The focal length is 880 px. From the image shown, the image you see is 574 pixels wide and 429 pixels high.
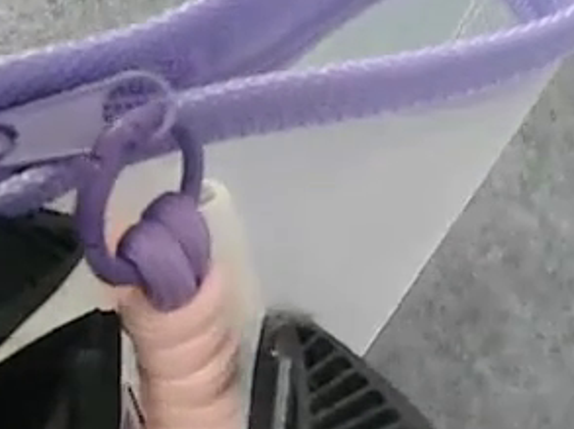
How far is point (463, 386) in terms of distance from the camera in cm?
34.1

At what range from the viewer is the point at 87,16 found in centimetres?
35.7

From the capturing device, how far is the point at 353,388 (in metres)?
0.119

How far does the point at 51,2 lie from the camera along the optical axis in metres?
0.354

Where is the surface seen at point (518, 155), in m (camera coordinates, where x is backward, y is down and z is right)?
(-0.399, -0.026, 0.101)

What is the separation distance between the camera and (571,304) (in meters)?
0.373

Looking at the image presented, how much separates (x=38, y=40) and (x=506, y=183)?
0.676 feet

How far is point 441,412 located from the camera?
33.4 cm

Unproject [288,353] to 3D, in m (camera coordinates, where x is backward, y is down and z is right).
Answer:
(-0.124, 0.019, 0.000)

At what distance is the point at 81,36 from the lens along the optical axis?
352 mm

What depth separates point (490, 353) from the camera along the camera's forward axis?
0.351 m

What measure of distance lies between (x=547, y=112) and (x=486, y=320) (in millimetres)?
113

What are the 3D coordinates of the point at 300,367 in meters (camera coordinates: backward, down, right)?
(-0.121, 0.021, 0.002)

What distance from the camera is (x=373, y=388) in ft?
0.387
